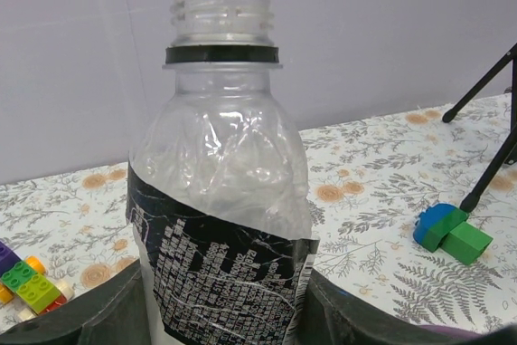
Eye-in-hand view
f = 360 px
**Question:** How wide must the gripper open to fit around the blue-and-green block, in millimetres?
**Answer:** roughly 56 mm

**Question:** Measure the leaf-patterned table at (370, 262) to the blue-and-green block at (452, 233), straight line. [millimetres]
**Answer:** My estimate is 106 mm.

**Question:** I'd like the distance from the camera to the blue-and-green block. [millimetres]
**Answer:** 439 mm.

